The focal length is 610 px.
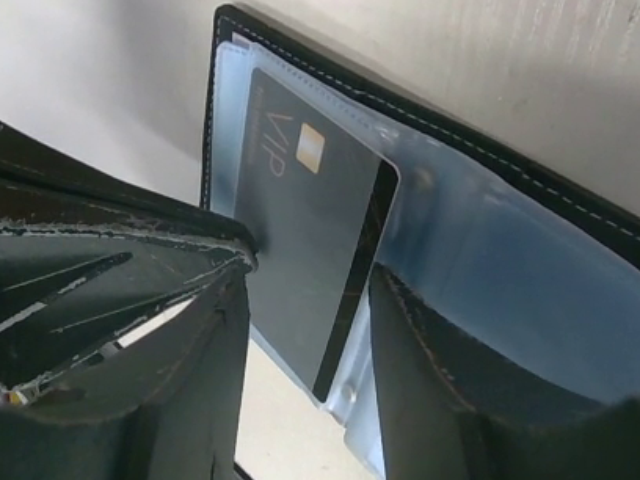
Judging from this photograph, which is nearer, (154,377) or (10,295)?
(154,377)

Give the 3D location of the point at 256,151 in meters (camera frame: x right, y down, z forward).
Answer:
(-0.018, -0.025, 0.171)

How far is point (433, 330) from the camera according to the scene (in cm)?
10.2

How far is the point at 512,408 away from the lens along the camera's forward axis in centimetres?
6.8

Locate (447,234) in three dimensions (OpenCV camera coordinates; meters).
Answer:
(0.028, -0.001, 0.135)

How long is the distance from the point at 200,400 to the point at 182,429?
0.44 inches

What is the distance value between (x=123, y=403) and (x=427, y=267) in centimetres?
8.5

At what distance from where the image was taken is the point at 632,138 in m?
0.11

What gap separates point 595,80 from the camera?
0.11 m

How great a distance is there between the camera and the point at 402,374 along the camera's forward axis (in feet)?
0.33

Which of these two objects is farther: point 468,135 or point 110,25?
point 110,25

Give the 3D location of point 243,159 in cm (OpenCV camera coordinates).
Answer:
(-2.2, -2.4, 17.7)

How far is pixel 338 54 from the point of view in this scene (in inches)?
5.92

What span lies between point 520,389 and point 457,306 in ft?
0.20

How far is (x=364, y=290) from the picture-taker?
155mm

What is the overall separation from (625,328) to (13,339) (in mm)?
157

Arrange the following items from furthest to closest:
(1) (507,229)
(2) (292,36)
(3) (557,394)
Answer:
(2) (292,36) > (1) (507,229) > (3) (557,394)

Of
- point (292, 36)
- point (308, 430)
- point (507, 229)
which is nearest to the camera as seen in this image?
point (507, 229)

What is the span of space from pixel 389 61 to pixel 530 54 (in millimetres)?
35

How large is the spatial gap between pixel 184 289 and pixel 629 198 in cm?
11.9

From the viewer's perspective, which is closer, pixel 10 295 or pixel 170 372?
pixel 170 372

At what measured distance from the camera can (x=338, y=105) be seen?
0.14 metres

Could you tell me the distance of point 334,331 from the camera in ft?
0.55
